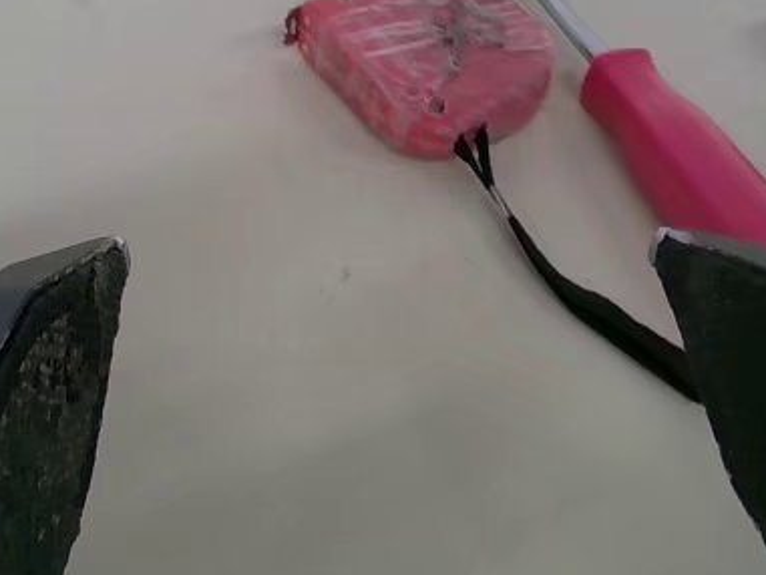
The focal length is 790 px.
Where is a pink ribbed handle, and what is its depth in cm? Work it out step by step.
Location: (696, 177)
Opposite edges: (659, 214), (735, 145)
Apparent size = √((735 − 659)² + (214 − 145)²) = 103 px
Physical size ≈ 2.2 cm
Depth = focal length × physical size ÷ apparent size = 790 × 2.2 ÷ 103 = 16.9 cm
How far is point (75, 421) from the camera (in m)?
0.084
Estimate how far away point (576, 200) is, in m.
0.179
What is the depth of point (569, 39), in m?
0.215
